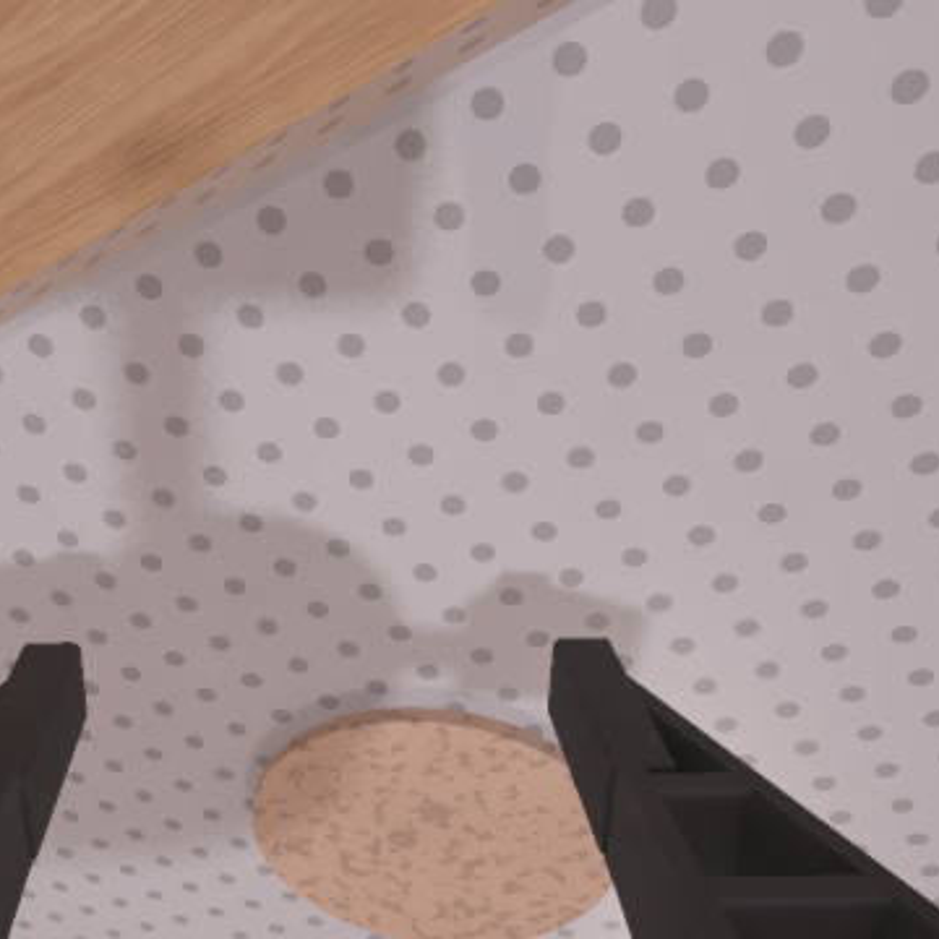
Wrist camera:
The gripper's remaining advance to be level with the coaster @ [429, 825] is 0.049 m.
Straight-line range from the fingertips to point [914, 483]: 0.103 m.
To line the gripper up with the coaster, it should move 0.025 m right and 0.071 m down.
